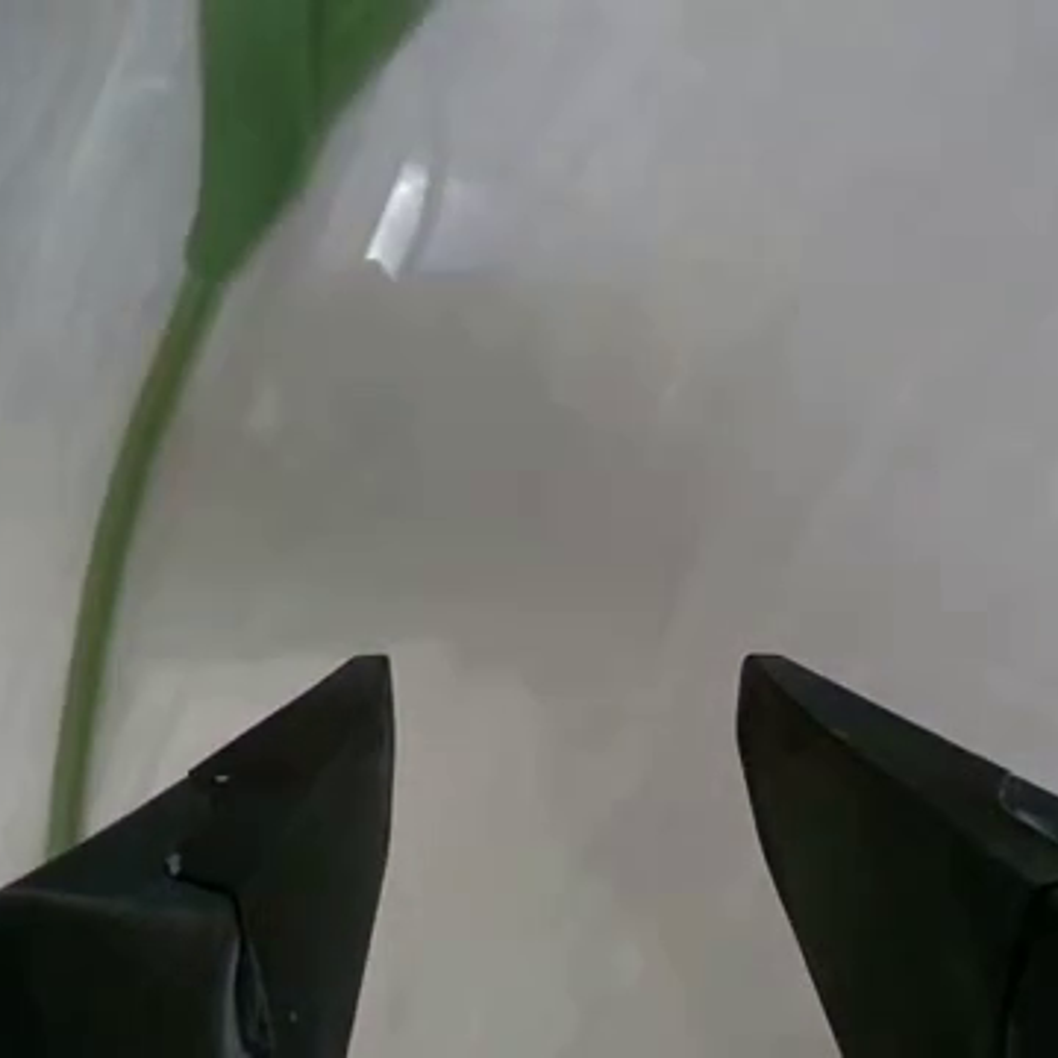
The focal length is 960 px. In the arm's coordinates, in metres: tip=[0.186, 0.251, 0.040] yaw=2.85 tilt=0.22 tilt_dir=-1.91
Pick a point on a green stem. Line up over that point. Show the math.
Green stem: at (192, 312)
Going straight down, the gripper lands at: (542, 623)
Offset right in the image ≈ -0.052 m
Offset up in the image ≈ 0.047 m
Image right, in the arm's axes = (cos(yaw), sin(yaw)) = (cos(2.85), sin(2.85)) = (-0.958, 0.287)
Image up, in the arm's axes = (-sin(yaw), cos(yaw)) = (-0.287, -0.958)
Move = offset right × image right + offset up × image up = -0.052 × (-0.958, 0.287) + 0.047 × (-0.287, -0.958) = (0.036, -0.060) m
Target = tip + move = (0.186, 0.251) + (0.036, -0.060) = (0.222, 0.191) m
Distance to move = √(0.036² + (-0.060)²) = 0.070 m
Lined up before moving (within 0.02 m)? 0.070 ≥ 0.02, so no
